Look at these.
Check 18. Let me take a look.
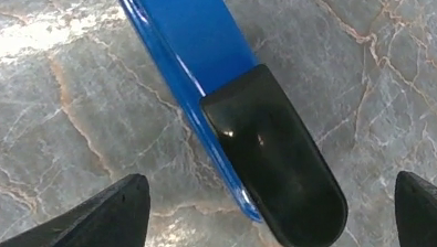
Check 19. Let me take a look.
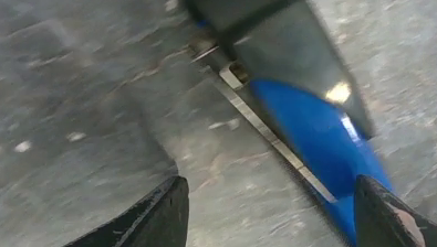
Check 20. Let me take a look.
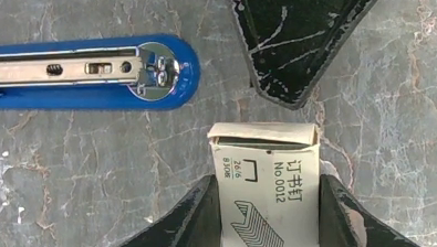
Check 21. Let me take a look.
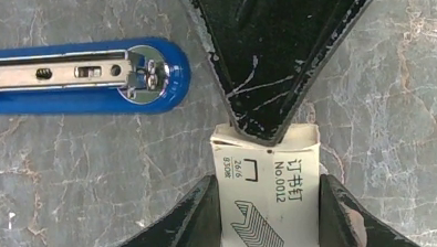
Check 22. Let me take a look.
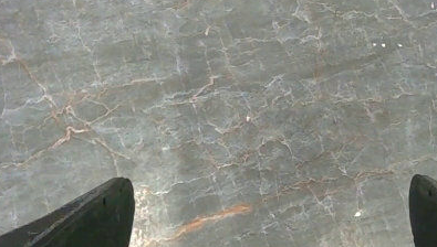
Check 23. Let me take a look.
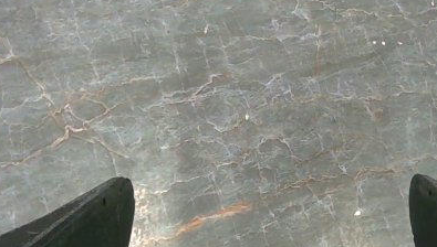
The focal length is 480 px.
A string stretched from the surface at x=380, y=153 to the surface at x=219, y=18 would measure 157 millimeters.
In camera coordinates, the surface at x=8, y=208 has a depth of 334 millimeters.
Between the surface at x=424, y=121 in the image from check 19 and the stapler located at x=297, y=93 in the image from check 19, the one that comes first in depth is the stapler located at x=297, y=93 in the image from check 19.
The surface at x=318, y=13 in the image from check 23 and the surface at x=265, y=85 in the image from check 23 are 71 millimeters apart.
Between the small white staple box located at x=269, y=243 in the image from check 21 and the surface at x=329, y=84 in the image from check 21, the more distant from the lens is the surface at x=329, y=84 in the image from check 21.
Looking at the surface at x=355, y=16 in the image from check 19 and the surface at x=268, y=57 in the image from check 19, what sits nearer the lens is the surface at x=268, y=57 in the image from check 19.
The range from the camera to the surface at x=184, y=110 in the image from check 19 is 147 millimeters.
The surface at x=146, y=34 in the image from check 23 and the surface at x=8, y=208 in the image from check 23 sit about 151 millimeters from each other.
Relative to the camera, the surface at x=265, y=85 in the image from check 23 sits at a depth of 352 millimeters.
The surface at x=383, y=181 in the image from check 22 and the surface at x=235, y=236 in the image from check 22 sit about 116 millimeters from each other.
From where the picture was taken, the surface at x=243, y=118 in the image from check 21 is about 127 millimeters away.
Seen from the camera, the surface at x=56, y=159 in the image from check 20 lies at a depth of 264 millimeters.
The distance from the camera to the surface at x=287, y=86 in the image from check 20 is 117 millimeters.
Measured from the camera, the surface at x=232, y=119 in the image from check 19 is 154 millimeters away.
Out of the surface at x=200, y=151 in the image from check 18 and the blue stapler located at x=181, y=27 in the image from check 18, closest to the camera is the blue stapler located at x=181, y=27 in the image from check 18.
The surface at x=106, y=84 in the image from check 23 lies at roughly 349 millimeters from the camera.
